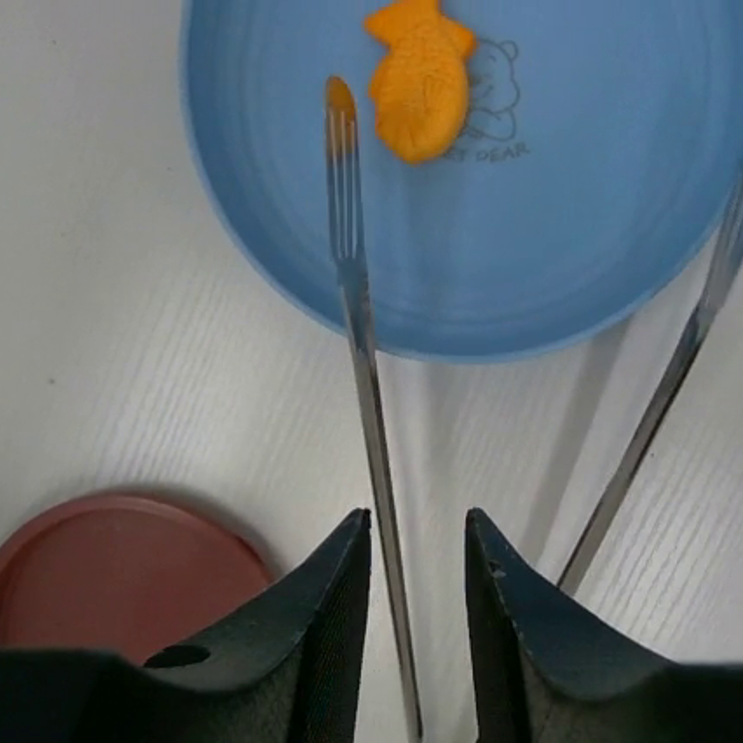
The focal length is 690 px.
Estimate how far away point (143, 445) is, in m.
0.282
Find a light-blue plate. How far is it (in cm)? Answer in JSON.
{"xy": [583, 182], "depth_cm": 25.4}
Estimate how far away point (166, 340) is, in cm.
27.6
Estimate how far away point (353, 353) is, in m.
0.271
